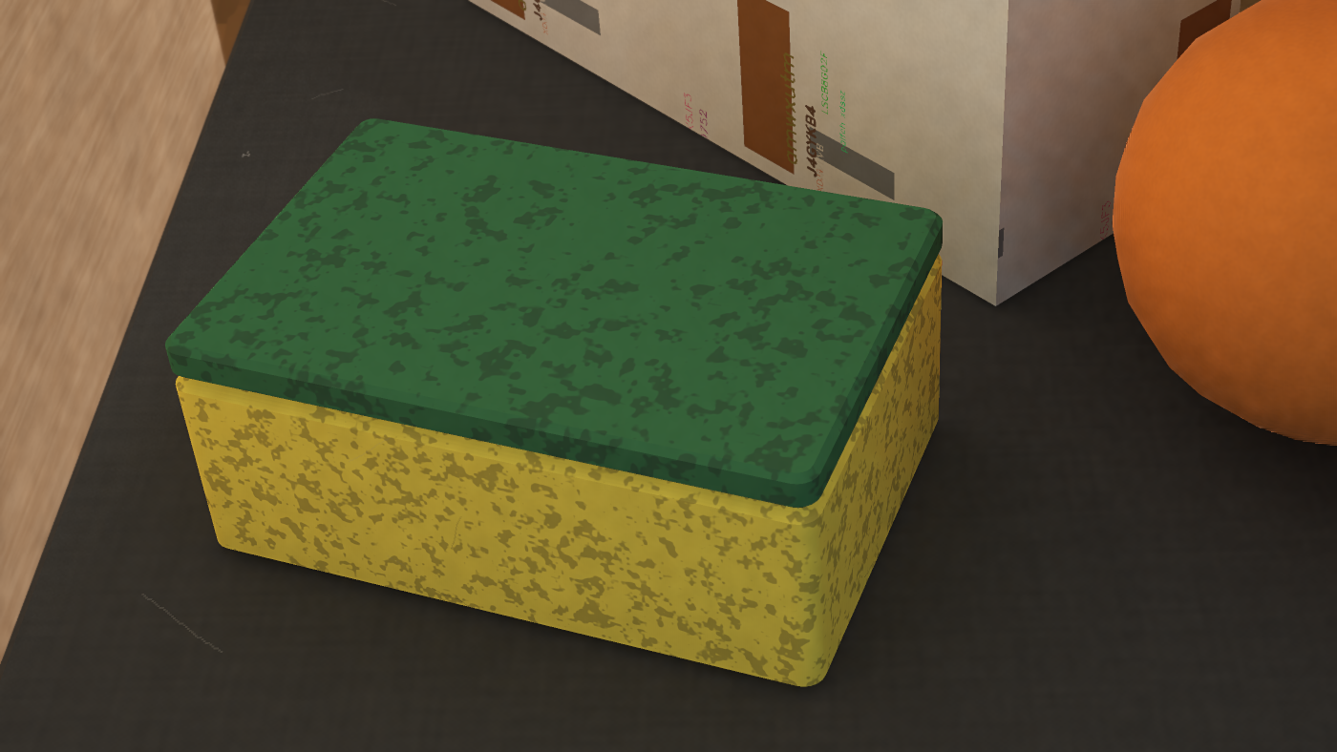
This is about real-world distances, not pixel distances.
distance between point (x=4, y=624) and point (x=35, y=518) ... 73 mm
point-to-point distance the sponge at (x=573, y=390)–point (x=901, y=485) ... 60 mm
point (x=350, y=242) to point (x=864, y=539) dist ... 87 mm
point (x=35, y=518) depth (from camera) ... 1184 mm
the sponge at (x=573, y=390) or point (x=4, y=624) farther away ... Point (x=4, y=624)
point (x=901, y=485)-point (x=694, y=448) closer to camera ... Point (x=694, y=448)
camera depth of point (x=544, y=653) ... 303 mm
